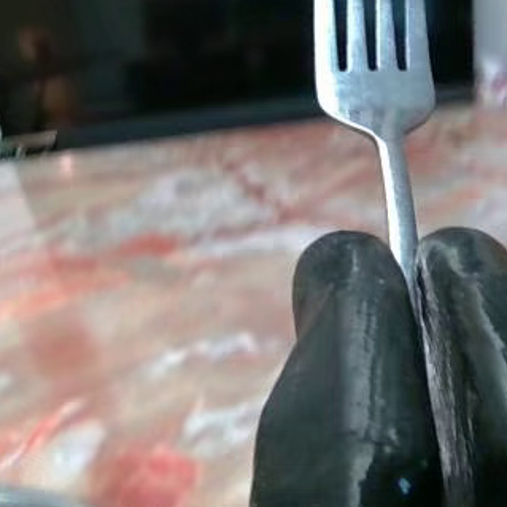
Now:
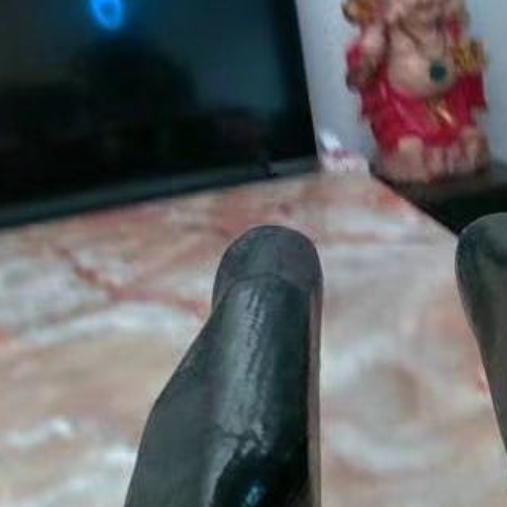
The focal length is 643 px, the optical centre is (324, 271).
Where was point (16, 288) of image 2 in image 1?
[188, 197]
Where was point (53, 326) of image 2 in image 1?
[227, 239]
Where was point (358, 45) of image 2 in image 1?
out of view
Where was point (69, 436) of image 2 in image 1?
[254, 351]
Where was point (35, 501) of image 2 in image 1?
[229, 412]
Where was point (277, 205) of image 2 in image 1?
[447, 134]
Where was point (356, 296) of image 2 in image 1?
out of view
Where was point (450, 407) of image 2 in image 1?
out of view
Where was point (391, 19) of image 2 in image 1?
out of view
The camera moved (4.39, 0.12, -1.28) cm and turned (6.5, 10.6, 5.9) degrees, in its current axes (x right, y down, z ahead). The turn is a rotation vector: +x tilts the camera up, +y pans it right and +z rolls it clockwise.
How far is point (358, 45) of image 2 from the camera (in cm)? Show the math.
Same point in image 1: out of view, so can't triangulate
Estimated depth ≈ 136.6 cm
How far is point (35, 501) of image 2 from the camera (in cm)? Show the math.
Same point in image 1: (229, 412)
Lens distortion: small
With the camera's turn undone = (229, 412) rotated by (-6.5, -10.6, -5.9) degrees = (118, 515)
Parallax in x = 118 − 35 = 83 px
Pixels from centre = 118 − 324 = -206 px
Depth = (focal length × move right − pixels from centre × move ahead) / parallax = (643 × 4.39 − (-206) × (-1.28)) / 83 = (2822.77 − 263.68) / 83 = 2559.09 / 83 = 30.8 cm
